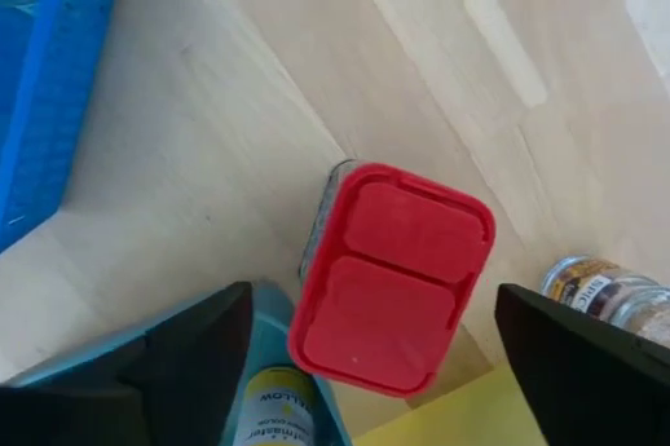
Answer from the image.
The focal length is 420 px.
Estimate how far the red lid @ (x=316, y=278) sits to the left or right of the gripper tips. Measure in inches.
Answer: 0.7 inches to the left
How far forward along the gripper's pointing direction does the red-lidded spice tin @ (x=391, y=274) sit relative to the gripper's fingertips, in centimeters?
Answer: 1.3 centimeters
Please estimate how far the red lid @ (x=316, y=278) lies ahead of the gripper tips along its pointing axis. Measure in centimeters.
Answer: 1.3 centimeters
